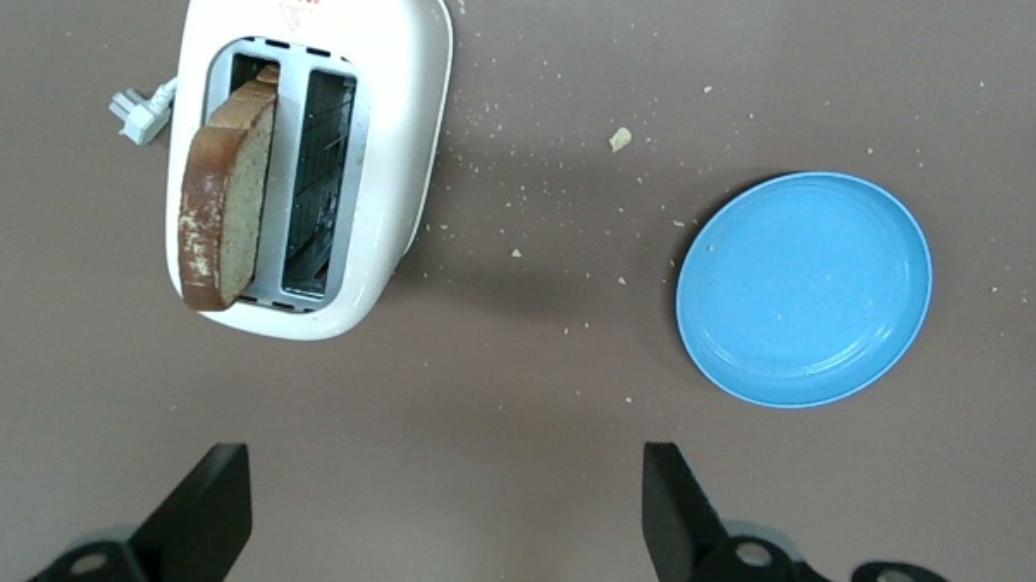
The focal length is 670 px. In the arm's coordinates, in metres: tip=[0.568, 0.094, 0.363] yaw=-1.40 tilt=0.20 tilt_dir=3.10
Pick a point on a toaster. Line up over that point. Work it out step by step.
Toaster: pixel (350, 30)
Where the gripper would land: (496, 153)
Gap right in the image ~ -0.068 m
Gap up in the image ~ 0.098 m
Image right, in the arm's axes = (cos(yaw), sin(yaw)) = (cos(-1.40), sin(-1.40)) = (0.170, -0.985)
Image up, in the arm's axes = (-sin(yaw), cos(yaw)) = (0.985, 0.170)
Move = gap right * image right + gap up * image up = -0.068 * (0.170, -0.985) + 0.098 * (0.985, 0.170) = (0.085, 0.084) m
New position = tip + move = (0.568, 0.094) + (0.085, 0.084) = (0.653, 0.178) m
Distance to move = sqrt(0.085**2 + 0.084**2) = 0.120 m
Already lined up (within 0.02 m)? 0.120 >= 0.02, so no
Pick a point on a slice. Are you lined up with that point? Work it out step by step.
Slice: pixel (231, 147)
Where the gripper would land: (496, 153)
Gap right in the image ~ -0.112 m
Gap up in the image ~ 0.049 m
Image right, in the arm's axes = (cos(yaw), sin(yaw)) = (cos(-1.40), sin(-1.40)) = (0.170, -0.985)
Image up, in the arm's axes = (-sin(yaw), cos(yaw)) = (0.985, 0.170)
Move = gap right * image right + gap up * image up = -0.112 * (0.170, -0.985) + 0.049 * (0.985, 0.170) = (0.029, 0.119) m
New position = tip + move = (0.568, 0.094) + (0.029, 0.119) = (0.597, 0.213) m
Distance to move = sqrt(0.029**2 + 0.119**2) = 0.122 m
Lined up (within 0.02 m)? 0.122 >= 0.02, so no
